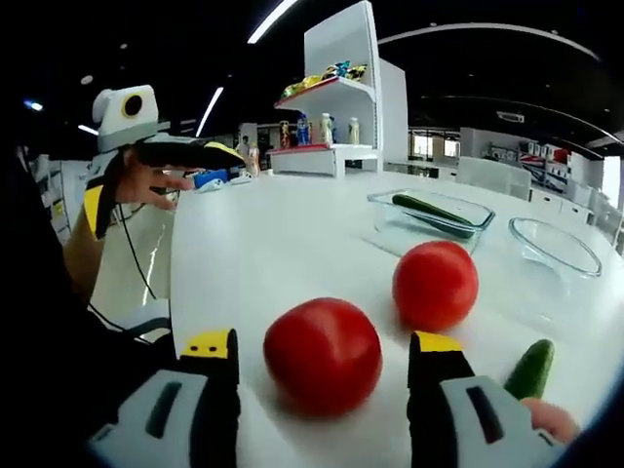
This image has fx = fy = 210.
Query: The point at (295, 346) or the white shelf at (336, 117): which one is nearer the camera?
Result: The point at (295, 346)
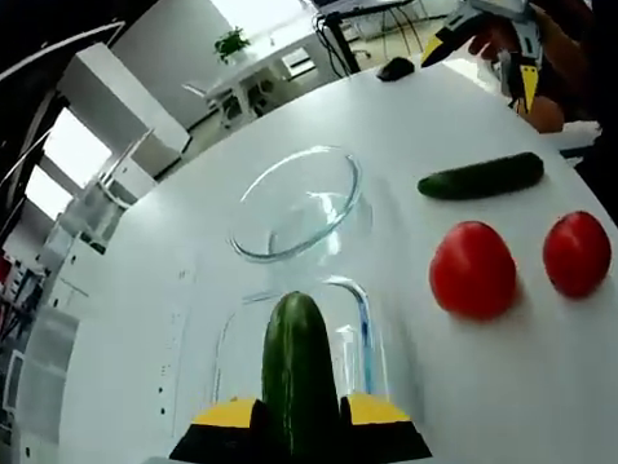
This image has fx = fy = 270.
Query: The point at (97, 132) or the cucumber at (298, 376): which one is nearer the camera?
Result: The cucumber at (298, 376)
